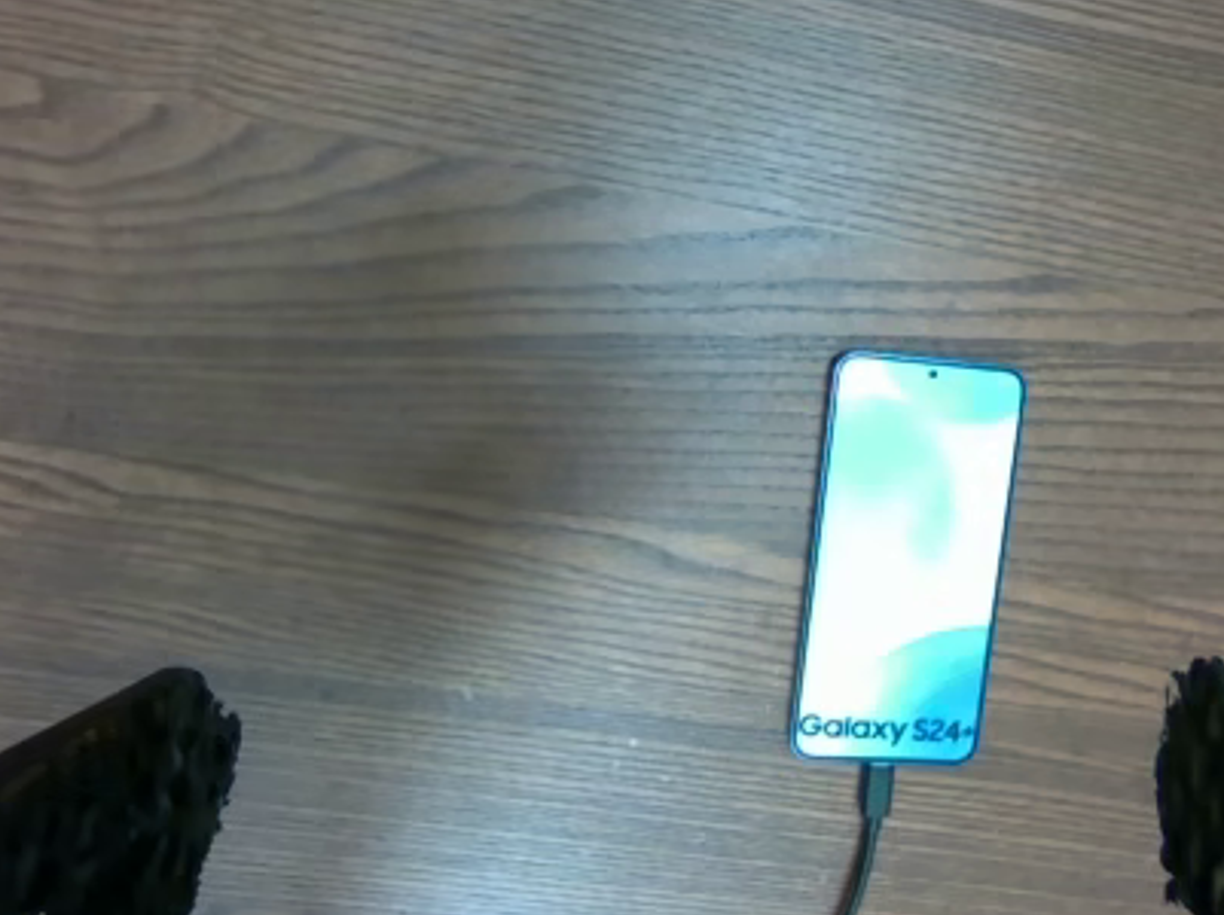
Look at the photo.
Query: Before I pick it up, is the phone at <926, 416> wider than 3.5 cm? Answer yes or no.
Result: Yes.
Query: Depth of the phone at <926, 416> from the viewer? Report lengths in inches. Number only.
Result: 14.7
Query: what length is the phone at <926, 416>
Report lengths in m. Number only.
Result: 0.158
